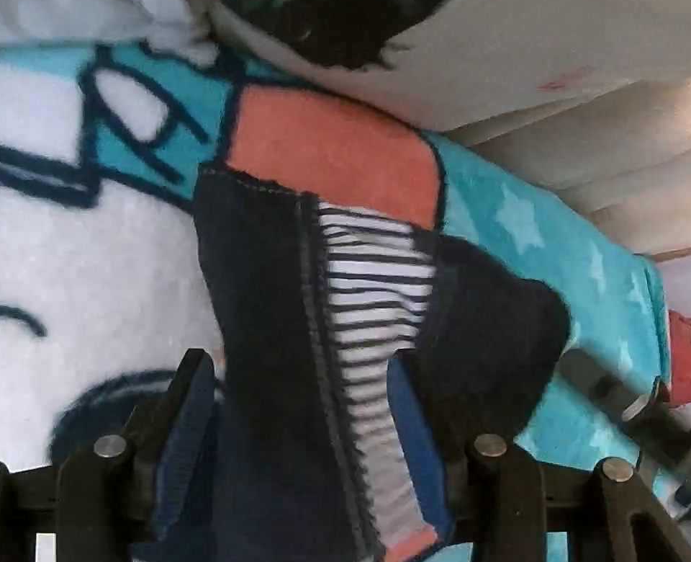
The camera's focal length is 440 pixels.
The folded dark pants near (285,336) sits 14.9 centimetres from the camera.
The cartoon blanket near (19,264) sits 13.1 centimetres from the camera.
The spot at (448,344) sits 17.4 centimetres from the camera.
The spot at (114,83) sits 15.7 centimetres from the camera.
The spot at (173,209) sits 16.9 centimetres from the camera.
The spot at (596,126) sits 28.4 centimetres from the camera.
